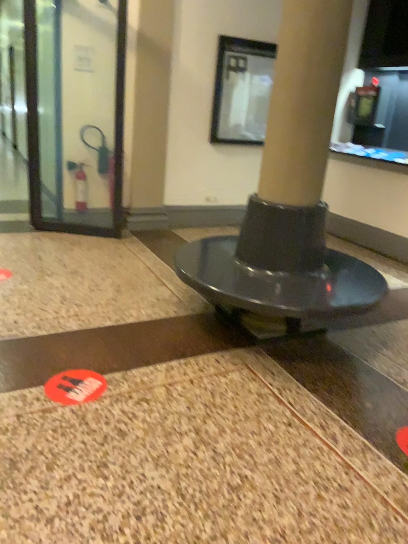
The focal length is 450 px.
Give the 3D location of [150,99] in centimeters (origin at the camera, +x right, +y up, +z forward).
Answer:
(-56, 179, 488)

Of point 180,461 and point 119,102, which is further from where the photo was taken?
point 119,102

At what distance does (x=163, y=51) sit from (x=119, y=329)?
11.0 feet

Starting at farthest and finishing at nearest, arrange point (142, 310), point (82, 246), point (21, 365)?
point (82, 246), point (142, 310), point (21, 365)

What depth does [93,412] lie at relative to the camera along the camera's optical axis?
2.08 meters

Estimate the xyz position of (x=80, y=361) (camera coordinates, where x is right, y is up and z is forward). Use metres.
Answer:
(-0.67, -0.52, 2.47)

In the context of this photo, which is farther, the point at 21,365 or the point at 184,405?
the point at 21,365

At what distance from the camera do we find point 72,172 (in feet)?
15.5

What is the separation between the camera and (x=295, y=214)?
267 centimetres

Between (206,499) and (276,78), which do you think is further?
(276,78)

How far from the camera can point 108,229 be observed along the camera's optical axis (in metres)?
4.76

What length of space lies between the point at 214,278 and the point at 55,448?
48.6 inches

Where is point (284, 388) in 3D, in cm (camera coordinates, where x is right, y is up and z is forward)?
(43, -65, 240)

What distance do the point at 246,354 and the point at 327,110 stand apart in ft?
4.83

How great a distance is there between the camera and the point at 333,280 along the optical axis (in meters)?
2.78

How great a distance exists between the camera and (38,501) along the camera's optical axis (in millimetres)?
1602

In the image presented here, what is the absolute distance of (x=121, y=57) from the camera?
4.24 m

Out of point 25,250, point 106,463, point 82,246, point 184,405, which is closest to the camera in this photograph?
point 106,463

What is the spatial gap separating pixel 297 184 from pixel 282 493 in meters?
1.63

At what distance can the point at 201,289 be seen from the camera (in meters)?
2.57

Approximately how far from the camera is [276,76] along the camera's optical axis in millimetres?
2533

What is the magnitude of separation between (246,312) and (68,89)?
118 inches

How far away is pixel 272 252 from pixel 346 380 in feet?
2.75
